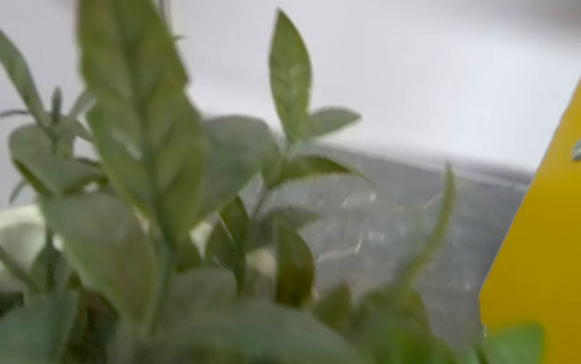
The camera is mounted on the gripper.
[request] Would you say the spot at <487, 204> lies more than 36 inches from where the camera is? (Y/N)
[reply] N
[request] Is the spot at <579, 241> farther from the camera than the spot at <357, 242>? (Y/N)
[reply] N
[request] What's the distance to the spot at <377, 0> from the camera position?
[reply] 16.3 inches
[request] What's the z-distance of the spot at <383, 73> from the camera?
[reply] 17.6 inches
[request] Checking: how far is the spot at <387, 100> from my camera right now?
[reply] 18.0 inches
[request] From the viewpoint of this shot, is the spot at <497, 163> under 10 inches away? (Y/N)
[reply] N
